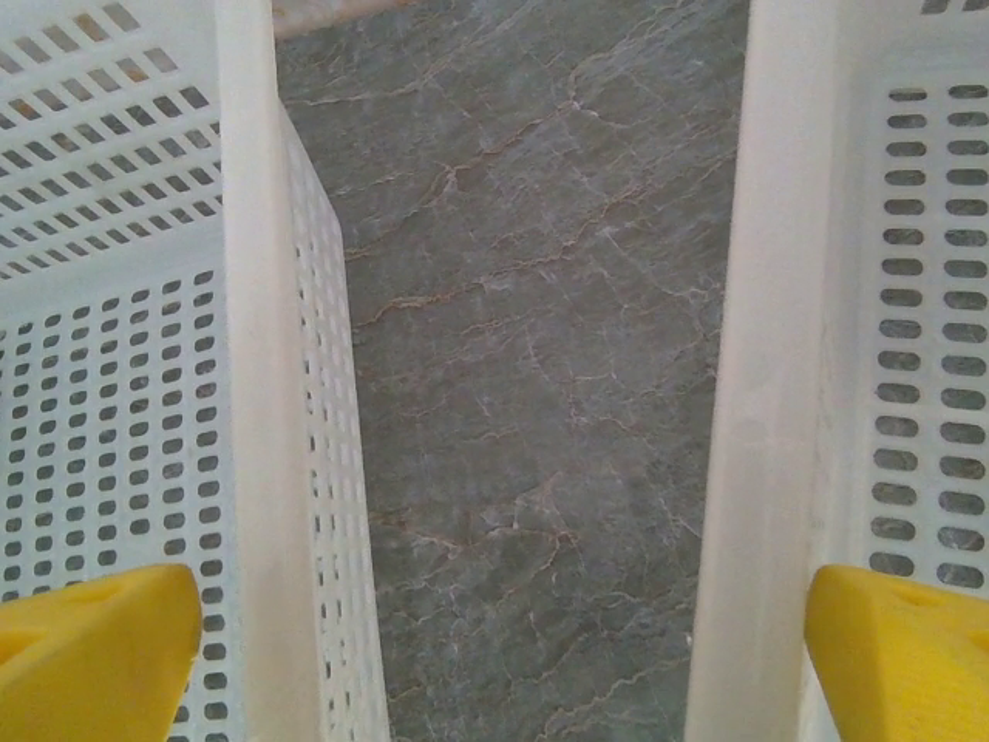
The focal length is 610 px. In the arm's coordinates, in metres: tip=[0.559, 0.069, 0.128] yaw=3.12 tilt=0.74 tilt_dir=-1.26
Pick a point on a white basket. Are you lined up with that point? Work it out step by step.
White basket: at (180, 401)
Where the gripper would land if lowered vertically: (596, 553)
Error right in the picture ≈ -0.159 m
Error up in the picture ≈ 0.055 m
Picture right, in the arm's axes = (cos(yaw), sin(yaw)) = (cos(3.12), sin(3.12)) = (-1.000, 0.022)
Picture up, in the arm's axes = (-sin(yaw), cos(yaw)) = (-0.022, -1.000)
Move = error right × picture right + error up × picture up = -0.159 × (-1.000, 0.022) + 0.055 × (-0.022, -1.000) = (0.158, -0.058) m
Goal = tip + move = (0.559, 0.069) + (0.158, -0.058) = (0.717, 0.011) m
Length of the move = √(0.158² + (-0.058)²) = 0.168 m
Lined up (within 0.02 m)? 0.168 ≥ 0.02, so no
